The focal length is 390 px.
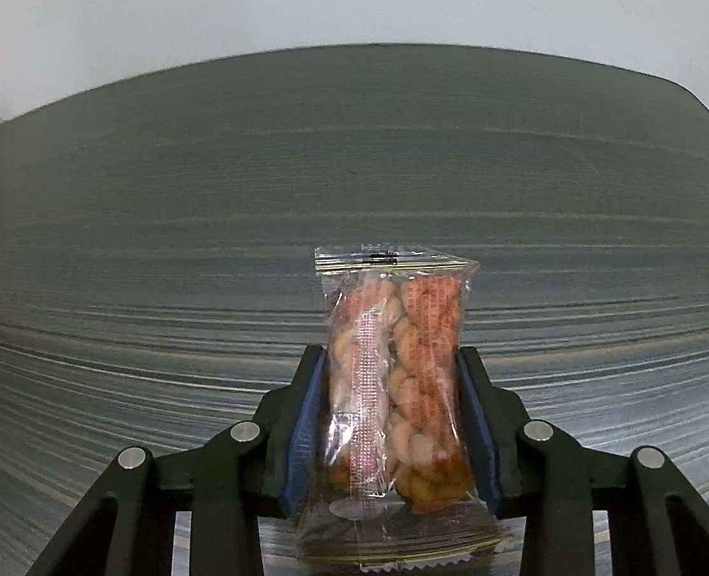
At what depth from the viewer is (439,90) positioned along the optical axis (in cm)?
25.7

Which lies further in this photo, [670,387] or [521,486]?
[670,387]

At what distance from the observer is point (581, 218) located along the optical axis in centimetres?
17.5

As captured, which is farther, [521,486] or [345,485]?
[345,485]

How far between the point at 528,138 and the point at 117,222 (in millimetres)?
260

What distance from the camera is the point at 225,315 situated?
15.9 cm

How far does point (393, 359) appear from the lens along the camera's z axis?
0.105 metres

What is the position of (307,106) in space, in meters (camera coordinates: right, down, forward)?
(-0.035, -0.127, 0.254)

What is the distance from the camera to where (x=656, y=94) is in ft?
0.863

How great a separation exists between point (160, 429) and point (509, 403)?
12.4 cm

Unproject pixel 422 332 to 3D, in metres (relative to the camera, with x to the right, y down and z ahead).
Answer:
(0.019, 0.013, 0.108)

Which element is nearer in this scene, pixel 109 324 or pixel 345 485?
pixel 345 485

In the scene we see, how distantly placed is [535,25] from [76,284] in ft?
1.425

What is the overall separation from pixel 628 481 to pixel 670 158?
0.860 feet

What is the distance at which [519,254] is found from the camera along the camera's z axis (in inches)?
6.54

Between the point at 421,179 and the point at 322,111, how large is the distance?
3.85 inches

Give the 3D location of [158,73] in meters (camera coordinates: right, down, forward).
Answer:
(-0.219, -0.224, 0.337)

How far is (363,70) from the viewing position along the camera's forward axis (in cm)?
28.3

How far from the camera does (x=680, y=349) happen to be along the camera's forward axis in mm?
128

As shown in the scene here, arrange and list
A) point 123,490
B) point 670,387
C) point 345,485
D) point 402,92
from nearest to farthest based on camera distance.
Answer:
point 123,490 → point 345,485 → point 670,387 → point 402,92

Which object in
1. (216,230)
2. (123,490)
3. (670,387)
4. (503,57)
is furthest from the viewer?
(503,57)

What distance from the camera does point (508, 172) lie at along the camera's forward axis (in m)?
0.199

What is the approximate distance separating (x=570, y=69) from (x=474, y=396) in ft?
1.134
